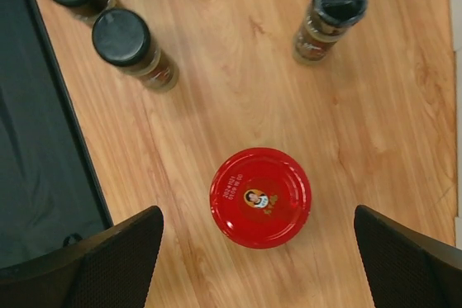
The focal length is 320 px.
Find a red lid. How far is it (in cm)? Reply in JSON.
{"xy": [259, 195], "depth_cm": 20.4}
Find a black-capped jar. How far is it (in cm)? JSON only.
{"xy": [124, 42], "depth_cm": 22.1}
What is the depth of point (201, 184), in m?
0.34
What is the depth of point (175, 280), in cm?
34.0
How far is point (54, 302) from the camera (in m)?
0.07
